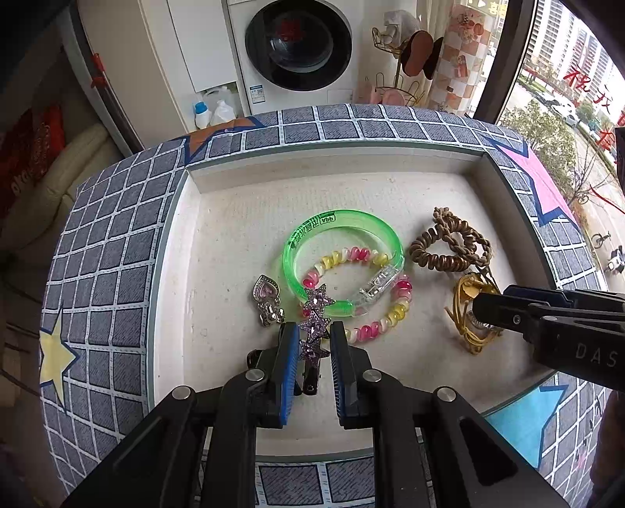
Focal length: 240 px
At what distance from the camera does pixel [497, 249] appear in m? 0.165
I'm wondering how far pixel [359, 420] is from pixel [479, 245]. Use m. 0.173
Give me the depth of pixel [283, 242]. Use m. 0.175
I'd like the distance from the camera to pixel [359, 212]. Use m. 0.162
